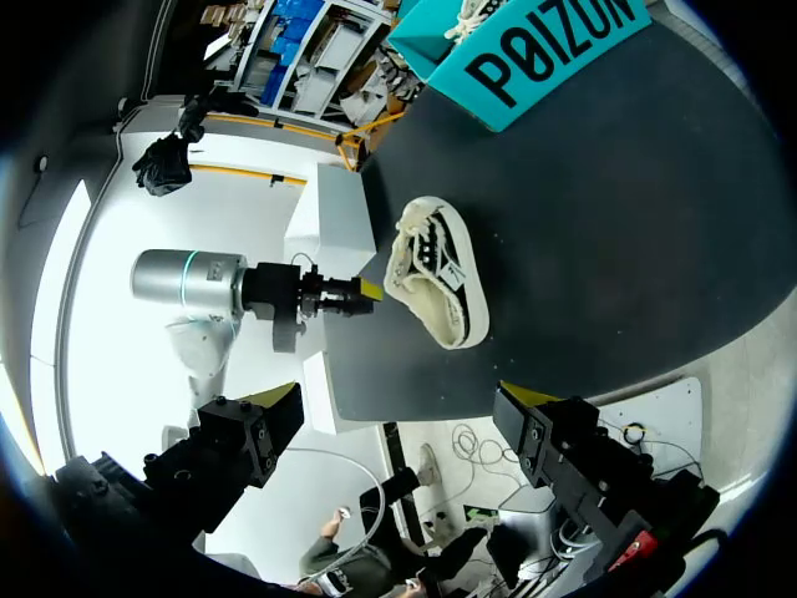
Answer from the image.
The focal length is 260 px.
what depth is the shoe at Around 33.6 centimeters.
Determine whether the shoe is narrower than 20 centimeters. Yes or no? Yes.
